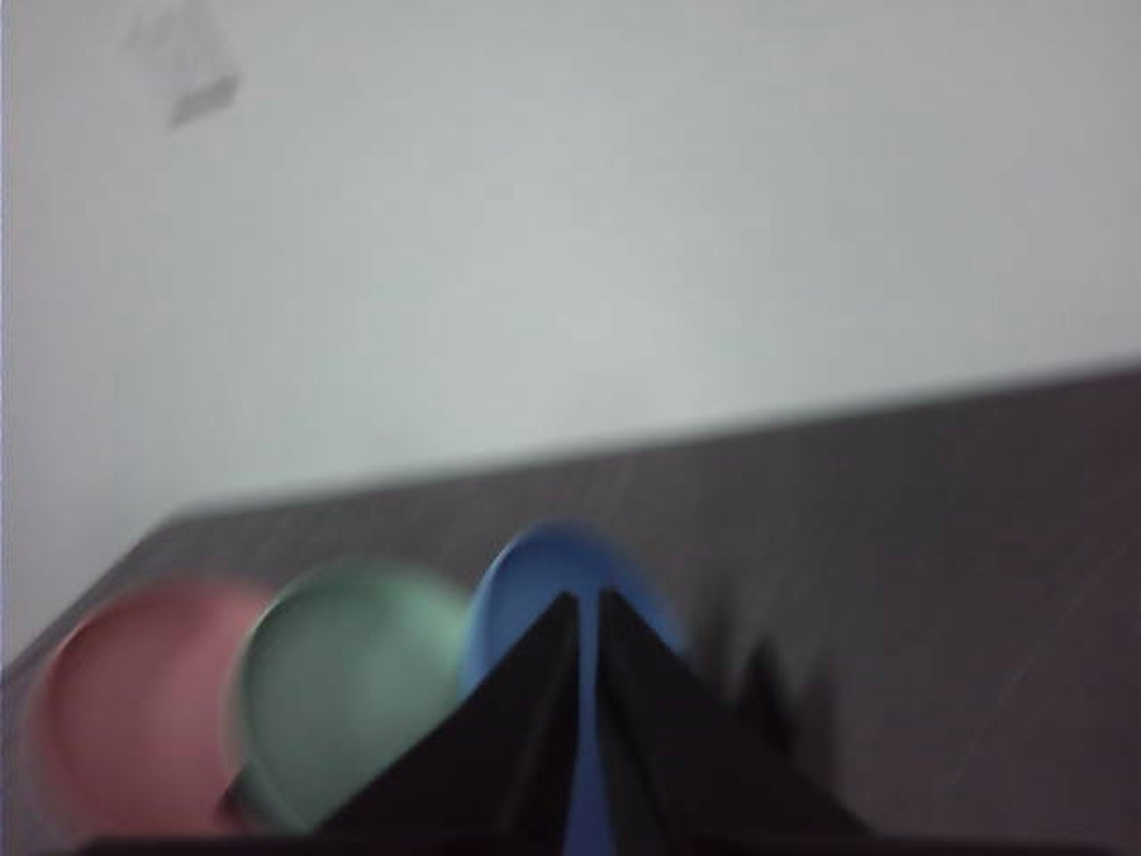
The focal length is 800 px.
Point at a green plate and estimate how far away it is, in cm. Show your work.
Location: (350, 660)
Endpoints: (245, 754), (445, 585)
Apparent span = √((445 − 245)² + (754 − 585)²) = 262 px
Real span ≈ 16.9 cm
Distance = focal length × real span / apparent span = 800 × 16.9 / 262 = 51.6 cm
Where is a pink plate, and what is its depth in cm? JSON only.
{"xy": [129, 717], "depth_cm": 54.1}
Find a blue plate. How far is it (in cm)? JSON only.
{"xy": [553, 560], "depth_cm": 46.2}
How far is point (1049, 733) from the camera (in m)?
0.447
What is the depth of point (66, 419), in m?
1.100
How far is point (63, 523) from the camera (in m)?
1.201
